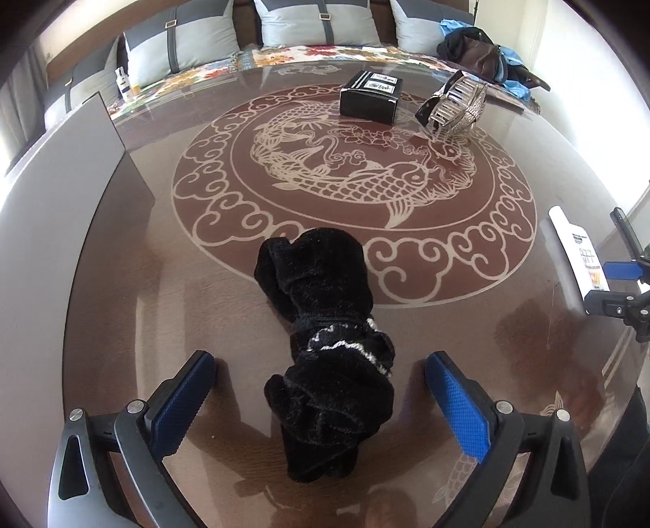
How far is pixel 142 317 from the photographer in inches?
4.86

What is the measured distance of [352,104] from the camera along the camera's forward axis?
206mm

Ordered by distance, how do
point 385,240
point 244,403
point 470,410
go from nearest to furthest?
point 470,410
point 244,403
point 385,240

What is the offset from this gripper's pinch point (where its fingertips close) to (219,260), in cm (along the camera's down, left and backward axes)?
(-4.8, 5.8, -1.0)

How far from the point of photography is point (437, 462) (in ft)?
0.290

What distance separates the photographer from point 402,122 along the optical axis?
0.220m

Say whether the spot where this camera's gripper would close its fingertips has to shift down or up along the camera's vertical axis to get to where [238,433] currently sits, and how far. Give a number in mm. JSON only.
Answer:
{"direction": "down", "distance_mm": 36}

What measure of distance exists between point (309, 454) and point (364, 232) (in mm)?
122

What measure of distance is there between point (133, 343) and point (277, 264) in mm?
105

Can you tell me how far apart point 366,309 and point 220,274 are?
87mm

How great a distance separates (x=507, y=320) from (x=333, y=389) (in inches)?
4.80

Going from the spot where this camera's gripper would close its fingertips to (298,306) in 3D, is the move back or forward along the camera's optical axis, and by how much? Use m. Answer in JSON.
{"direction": "back", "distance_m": 0.037}

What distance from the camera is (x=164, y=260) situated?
0.464 ft

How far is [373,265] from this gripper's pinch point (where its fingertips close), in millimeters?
55

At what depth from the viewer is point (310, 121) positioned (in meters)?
0.215

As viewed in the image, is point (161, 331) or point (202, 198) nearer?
point (161, 331)

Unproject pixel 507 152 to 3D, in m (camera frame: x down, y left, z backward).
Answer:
(-0.160, -0.234, -0.212)

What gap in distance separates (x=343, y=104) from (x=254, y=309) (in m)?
0.221

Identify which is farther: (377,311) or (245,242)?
(245,242)

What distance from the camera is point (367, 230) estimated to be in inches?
5.88

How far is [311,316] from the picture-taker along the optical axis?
0.089 metres

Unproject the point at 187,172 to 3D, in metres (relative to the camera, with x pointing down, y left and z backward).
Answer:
(-0.095, 0.114, -0.183)

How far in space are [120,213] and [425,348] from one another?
25.5 centimetres

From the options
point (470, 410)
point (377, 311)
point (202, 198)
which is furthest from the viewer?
point (202, 198)

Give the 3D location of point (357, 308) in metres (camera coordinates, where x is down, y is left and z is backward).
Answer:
(0.009, -0.014, -0.090)

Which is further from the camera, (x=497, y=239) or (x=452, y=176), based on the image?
(x=452, y=176)

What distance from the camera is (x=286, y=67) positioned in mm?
338
